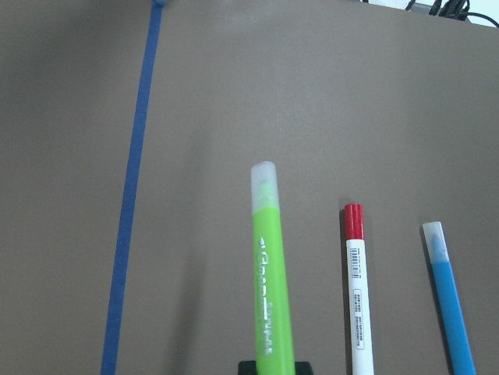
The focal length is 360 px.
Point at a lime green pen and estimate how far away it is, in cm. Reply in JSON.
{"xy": [273, 320], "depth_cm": 15.7}
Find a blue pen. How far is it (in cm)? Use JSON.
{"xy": [460, 351], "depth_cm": 29.3}
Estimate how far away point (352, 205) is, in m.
0.31
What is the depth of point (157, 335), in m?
0.27
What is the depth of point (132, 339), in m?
0.27
